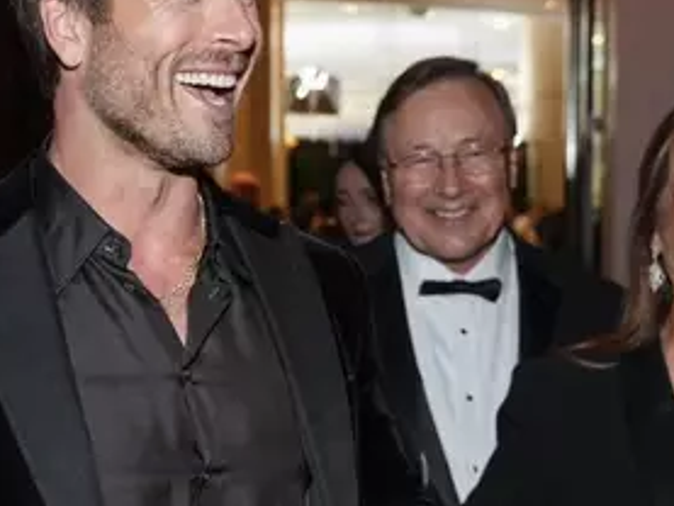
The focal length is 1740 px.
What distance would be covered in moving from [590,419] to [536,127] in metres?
7.50

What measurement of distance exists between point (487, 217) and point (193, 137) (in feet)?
6.04

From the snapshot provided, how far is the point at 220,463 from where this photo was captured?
1.84 meters

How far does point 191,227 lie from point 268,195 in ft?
28.9

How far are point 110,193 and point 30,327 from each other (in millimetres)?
184

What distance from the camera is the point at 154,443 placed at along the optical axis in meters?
1.81

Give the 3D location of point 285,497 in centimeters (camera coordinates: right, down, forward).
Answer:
(-6, 27, 189)

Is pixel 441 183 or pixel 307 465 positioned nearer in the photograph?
pixel 307 465

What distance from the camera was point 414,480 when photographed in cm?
208

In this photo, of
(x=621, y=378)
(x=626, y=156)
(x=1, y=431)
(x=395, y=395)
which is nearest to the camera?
(x=1, y=431)

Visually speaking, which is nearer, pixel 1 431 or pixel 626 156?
pixel 1 431

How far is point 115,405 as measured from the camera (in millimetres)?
1813

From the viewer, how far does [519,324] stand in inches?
145

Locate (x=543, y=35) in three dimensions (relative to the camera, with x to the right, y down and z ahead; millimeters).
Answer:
(1150, -1210, 9736)

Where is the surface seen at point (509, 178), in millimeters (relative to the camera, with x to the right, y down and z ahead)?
(368, -158, 3719)

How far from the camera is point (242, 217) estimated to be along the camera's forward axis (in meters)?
2.03

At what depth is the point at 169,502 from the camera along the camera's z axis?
5.91 ft

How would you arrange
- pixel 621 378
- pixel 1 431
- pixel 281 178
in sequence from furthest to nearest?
pixel 281 178
pixel 621 378
pixel 1 431

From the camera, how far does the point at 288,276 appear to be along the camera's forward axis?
6.57ft

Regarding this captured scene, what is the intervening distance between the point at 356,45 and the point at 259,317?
31.9 ft

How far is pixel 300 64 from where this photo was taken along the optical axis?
38.3ft

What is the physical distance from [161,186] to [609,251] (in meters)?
5.06

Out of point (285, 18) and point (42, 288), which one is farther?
point (285, 18)
